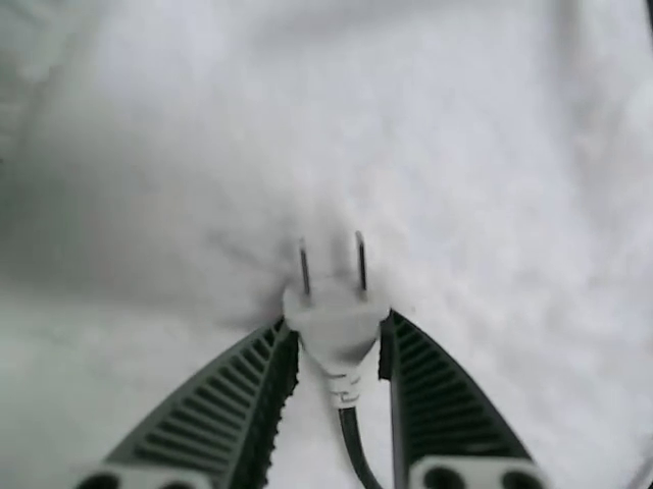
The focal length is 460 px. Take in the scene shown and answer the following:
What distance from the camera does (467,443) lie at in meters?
0.084

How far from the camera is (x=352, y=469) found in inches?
6.86

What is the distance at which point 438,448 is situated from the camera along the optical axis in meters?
0.084

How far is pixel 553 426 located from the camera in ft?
0.618

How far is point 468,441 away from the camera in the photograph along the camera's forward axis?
0.084 meters

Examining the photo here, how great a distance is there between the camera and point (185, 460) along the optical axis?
0.267ft

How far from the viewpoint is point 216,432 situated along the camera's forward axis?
3.40 inches

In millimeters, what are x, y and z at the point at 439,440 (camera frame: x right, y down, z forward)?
(22, 37, 85)

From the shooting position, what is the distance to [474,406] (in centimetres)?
9.0

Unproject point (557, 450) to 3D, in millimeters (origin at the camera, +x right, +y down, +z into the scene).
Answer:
(100, 88, 193)

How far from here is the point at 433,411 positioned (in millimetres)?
90
